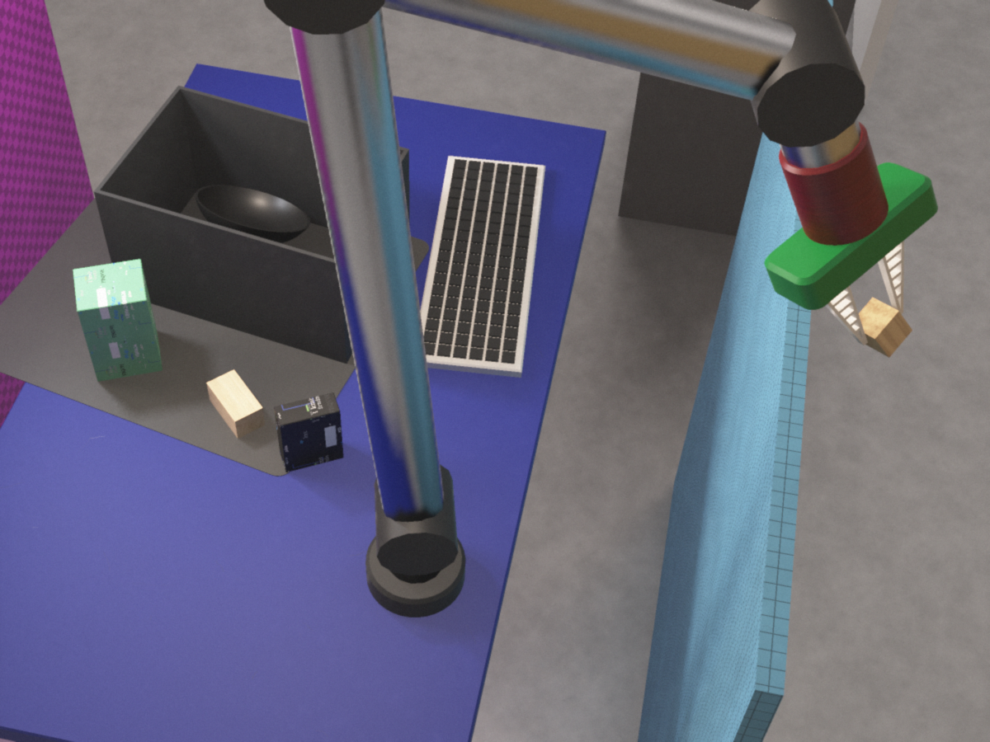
The image puts the keyboard seen at x=482, y=266 at a depth of 5.6 feet.
The range from the camera to the block seen at x=236, y=404 is 5.0 feet.
The distance of the cube seen at x=883, y=326 from the spot at x=121, y=135 is about 7.4 feet.
The range offset of the spot at x=319, y=206 beyond the spot at x=415, y=307 is 2.1 feet.
Relative to the camera, the spot at x=539, y=606 is deeper than the cube seen at x=883, y=326 by 3.9 feet.
In this image, the depth of the box seen at x=117, y=320 is roughly 5.0 feet.
From the lens, the spot at x=476, y=500 is about 4.9 feet away.
